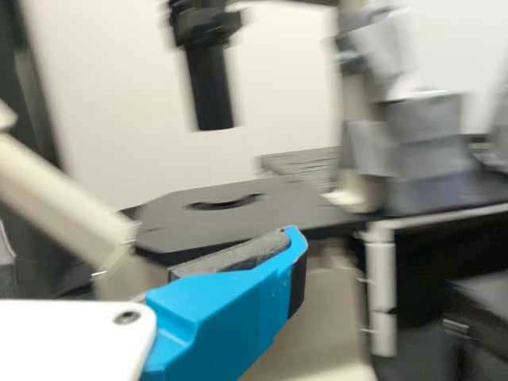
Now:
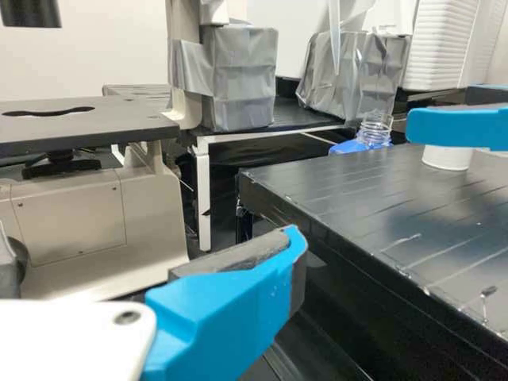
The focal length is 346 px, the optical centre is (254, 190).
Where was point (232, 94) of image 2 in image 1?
[415, 172]
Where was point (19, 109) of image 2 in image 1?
[196, 200]
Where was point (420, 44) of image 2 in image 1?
out of view
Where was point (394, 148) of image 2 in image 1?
out of view
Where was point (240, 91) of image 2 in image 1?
[423, 168]
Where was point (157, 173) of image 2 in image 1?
[329, 267]
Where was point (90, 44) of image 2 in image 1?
[243, 121]
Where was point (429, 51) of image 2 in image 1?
out of view
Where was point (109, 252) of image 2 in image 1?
[279, 353]
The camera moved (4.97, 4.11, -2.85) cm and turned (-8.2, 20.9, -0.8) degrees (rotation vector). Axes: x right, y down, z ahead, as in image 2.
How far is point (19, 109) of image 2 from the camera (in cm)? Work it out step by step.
In image 1: (196, 200)
Lens distortion: small
With the camera's turn undone = (196, 200) rotated by (8.2, -20.9, 0.8) degrees = (50, 146)
Parallax in y = 146 - 109 = 37 px
Pixels from centre = 146 - 190 = -44 px
Depth = (focal length * move down - pixels from centre * move ahead) / parallax = (346 * 4.11 - (-44) * (-2.85)) / 37 = (1422.06 - 125.4) / 37 = 1296.66 / 37 = 35.0 cm
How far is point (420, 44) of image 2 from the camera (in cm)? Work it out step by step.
In image 1: out of view, so can't triangulate
Depth ≈ 49.5 cm
